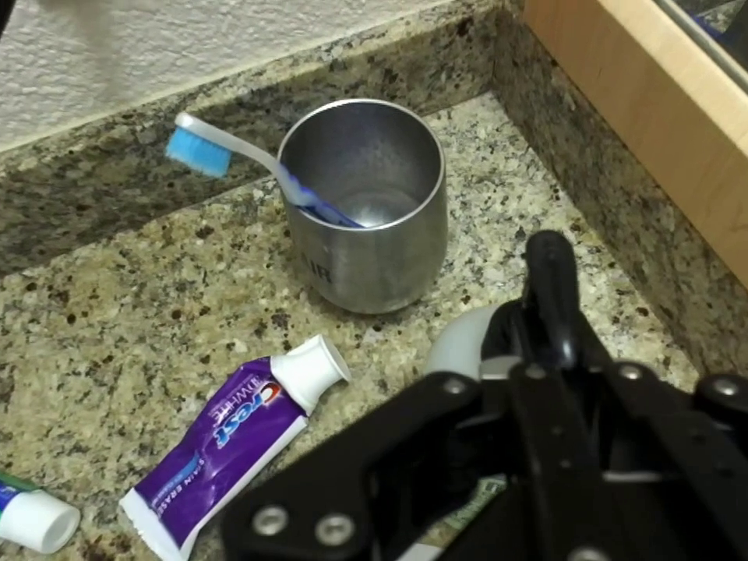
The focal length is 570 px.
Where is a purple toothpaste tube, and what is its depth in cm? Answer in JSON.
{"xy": [235, 444], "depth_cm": 28.7}
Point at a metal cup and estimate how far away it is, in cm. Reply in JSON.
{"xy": [372, 249], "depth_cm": 26.4}
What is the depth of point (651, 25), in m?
0.289
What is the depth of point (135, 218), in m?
0.366
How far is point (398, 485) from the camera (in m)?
0.101
